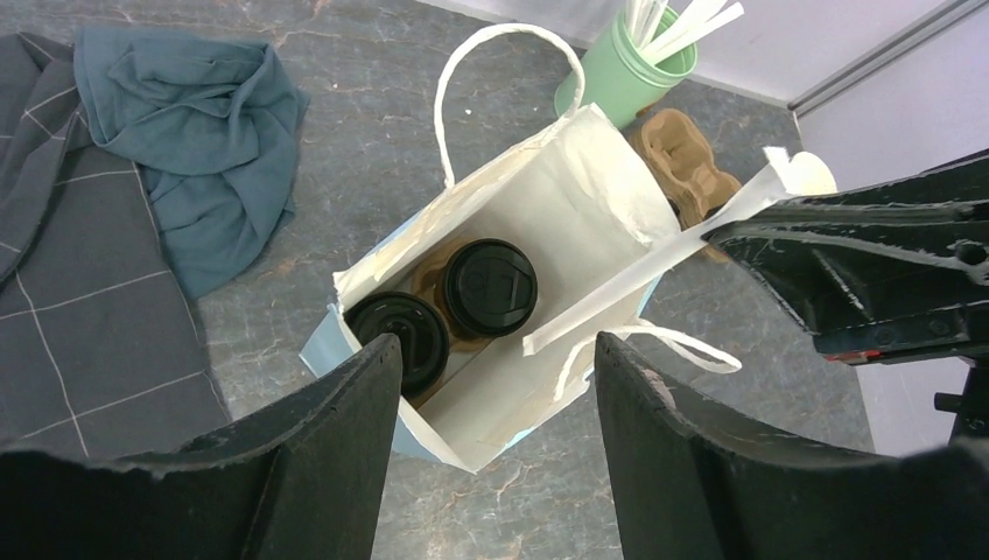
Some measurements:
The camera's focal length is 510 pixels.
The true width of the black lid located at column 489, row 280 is 3 inches.
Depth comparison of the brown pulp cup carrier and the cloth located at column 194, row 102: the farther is the brown pulp cup carrier.
